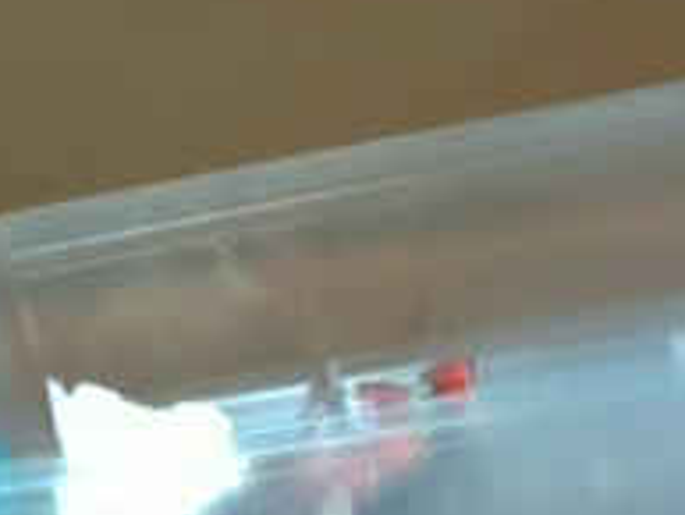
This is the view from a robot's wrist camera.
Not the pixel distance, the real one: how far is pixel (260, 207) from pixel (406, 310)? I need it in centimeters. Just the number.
7.5
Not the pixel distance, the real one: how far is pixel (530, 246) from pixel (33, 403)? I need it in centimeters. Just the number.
20.7
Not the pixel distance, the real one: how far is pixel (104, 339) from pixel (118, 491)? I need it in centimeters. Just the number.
17.9
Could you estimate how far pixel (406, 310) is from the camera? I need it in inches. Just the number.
19.0
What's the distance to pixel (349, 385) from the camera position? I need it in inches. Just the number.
18.9
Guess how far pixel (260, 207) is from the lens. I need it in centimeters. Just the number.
45.7
